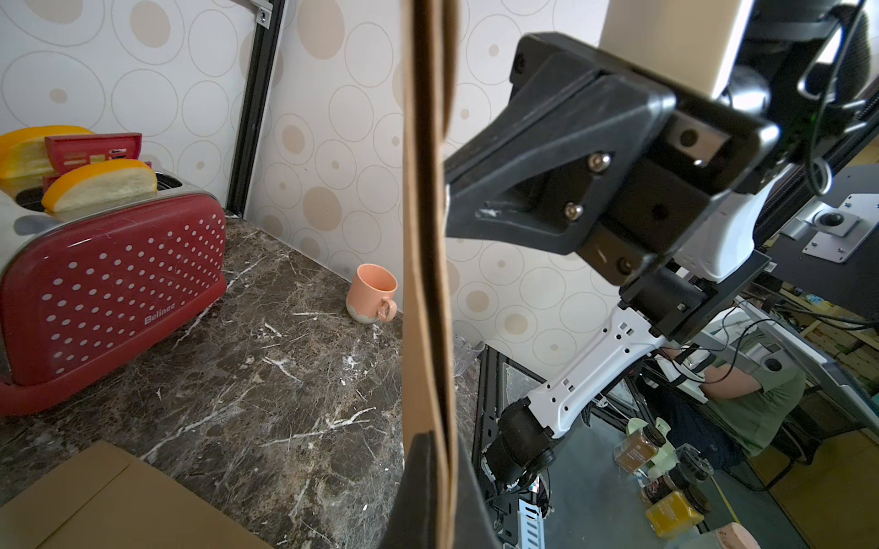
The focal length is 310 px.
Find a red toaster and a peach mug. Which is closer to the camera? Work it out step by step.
Red toaster: pixel (108, 293), depth: about 32.9 cm
Peach mug: pixel (371, 293), depth: about 61.0 cm
Depths: 32.9 < 61.0
Answer: red toaster
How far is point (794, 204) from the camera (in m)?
0.55
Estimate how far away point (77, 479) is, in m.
0.30
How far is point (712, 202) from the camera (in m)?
0.11
